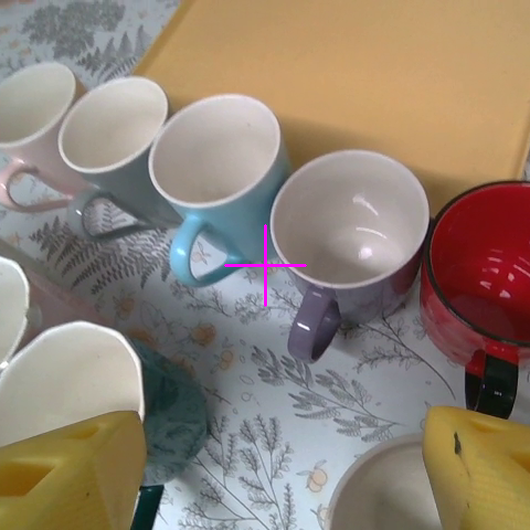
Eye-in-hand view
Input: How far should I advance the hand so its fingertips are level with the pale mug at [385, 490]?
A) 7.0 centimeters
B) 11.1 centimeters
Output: A
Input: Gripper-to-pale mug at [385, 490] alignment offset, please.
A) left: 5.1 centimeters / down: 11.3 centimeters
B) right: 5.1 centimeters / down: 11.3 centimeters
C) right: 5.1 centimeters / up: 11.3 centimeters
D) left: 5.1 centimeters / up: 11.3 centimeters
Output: B
